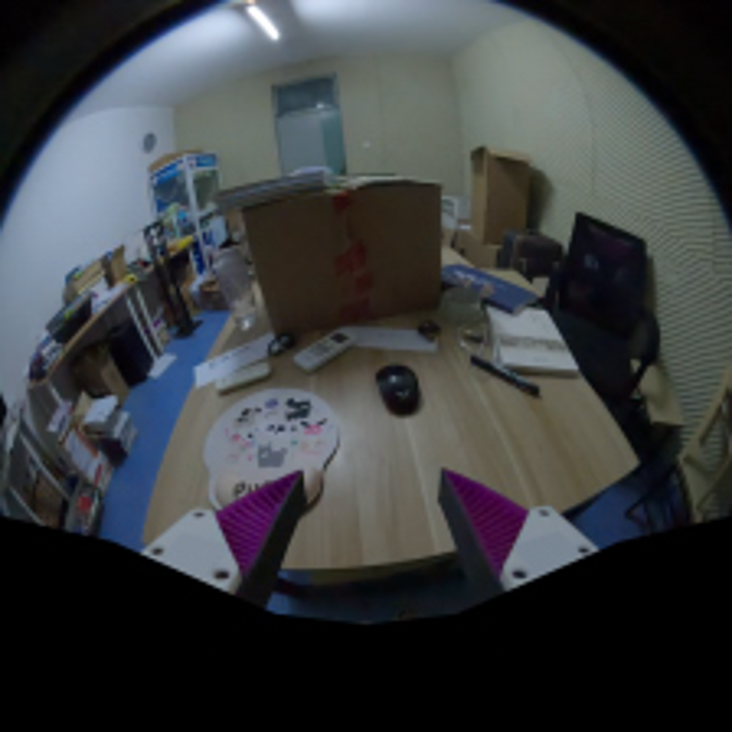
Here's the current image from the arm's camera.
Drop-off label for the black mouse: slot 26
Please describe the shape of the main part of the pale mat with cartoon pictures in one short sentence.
The main part of the mat is round.
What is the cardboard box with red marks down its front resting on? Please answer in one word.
Desk
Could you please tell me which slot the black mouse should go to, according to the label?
Slot 26
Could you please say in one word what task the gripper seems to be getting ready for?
Tidying
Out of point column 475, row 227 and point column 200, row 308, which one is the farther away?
point column 200, row 308
